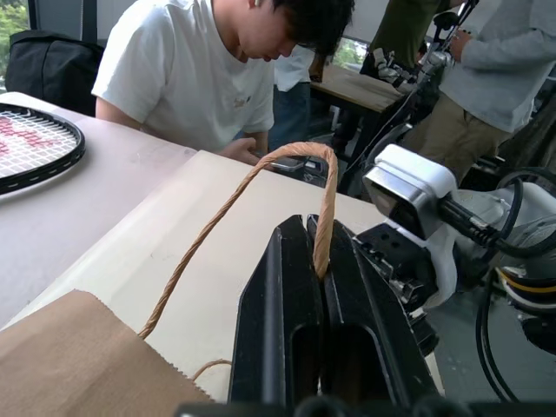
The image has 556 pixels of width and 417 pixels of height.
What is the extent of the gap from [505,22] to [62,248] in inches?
52.07

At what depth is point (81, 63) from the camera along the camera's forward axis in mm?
758

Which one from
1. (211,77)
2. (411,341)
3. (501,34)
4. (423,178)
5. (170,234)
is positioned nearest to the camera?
(411,341)

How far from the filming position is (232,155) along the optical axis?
31.27 inches

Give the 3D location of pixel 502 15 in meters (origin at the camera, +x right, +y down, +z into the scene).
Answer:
(0.704, -0.609, 1.048)

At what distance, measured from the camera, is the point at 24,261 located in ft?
1.072

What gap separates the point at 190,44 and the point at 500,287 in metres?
0.684

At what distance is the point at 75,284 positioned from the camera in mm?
320

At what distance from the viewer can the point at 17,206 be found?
0.387 meters

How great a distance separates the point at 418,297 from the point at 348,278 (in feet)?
0.592

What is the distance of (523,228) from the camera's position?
0.249m

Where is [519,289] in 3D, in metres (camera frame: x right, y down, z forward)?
(0.197, 0.066, 0.272)

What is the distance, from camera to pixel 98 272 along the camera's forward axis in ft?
1.112

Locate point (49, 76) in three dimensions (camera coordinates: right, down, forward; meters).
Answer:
(-0.495, -0.288, 0.724)

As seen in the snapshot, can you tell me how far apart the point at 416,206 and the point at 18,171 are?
465 millimetres

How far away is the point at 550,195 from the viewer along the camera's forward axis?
0.839 feet

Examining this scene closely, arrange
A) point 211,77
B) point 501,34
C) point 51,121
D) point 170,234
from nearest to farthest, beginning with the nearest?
point 170,234 → point 51,121 → point 211,77 → point 501,34

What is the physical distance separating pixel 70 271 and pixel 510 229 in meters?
0.384

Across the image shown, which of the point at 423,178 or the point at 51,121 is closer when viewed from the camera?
the point at 423,178

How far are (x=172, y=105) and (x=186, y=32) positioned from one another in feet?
0.492

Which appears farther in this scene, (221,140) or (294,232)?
(221,140)

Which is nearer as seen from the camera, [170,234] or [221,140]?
[170,234]

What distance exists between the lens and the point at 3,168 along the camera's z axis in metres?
0.414
